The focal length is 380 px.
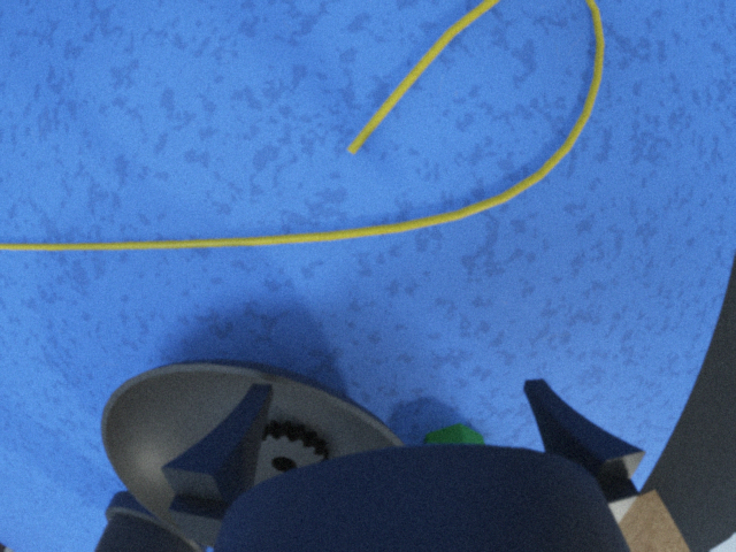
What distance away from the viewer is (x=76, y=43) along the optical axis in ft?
0.357

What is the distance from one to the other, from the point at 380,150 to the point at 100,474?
0.301 meters

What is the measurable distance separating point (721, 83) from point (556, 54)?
0.338 feet

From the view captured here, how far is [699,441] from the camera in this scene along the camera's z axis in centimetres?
142.2

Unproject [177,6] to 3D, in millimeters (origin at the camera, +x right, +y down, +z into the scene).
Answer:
(-73, -103, 108)

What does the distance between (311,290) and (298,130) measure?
6.3cm

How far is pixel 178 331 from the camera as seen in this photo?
6.41 inches

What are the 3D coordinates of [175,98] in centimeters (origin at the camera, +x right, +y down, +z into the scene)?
(-7.4, -6.8, 12.3)

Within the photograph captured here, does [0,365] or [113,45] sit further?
[0,365]

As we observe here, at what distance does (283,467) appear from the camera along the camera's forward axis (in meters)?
0.182

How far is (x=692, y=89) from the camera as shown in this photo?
0.381 ft

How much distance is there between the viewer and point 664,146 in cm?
12.8

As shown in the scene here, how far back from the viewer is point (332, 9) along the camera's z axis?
0.368 feet

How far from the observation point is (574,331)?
16.4 cm

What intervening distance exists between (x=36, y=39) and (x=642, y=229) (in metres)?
0.297

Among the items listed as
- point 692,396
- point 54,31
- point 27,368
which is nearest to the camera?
point 54,31

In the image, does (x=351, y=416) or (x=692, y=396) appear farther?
(x=692, y=396)
